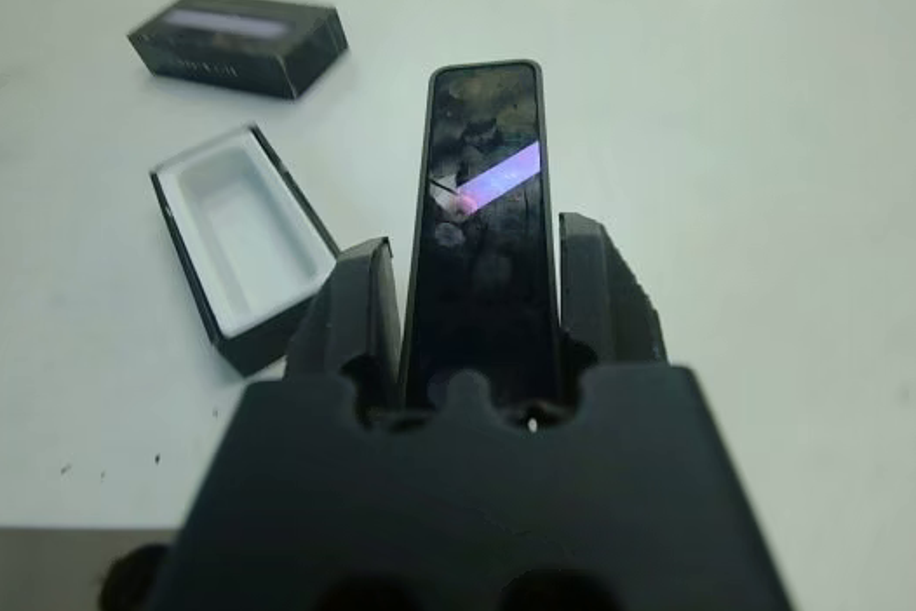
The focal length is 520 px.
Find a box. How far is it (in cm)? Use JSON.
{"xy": [272, 47], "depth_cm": 26.3}
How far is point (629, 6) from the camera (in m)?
0.294
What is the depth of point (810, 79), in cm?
24.0
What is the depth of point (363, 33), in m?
0.311
